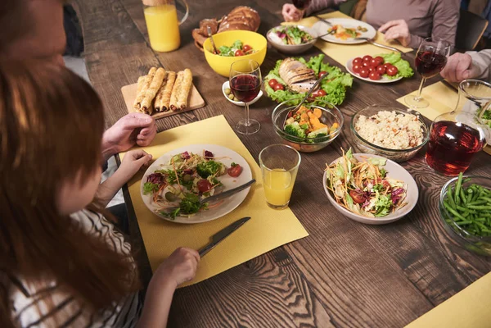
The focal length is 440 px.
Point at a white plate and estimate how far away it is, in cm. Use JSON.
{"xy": [222, 179], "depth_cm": 103.3}
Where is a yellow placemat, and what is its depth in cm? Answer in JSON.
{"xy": [199, 234], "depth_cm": 92.7}
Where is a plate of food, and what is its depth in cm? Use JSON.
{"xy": [194, 183], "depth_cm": 100.9}
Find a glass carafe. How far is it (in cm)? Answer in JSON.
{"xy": [460, 129], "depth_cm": 102.8}
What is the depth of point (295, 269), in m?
0.860
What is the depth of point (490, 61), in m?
1.346
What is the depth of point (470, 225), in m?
0.880
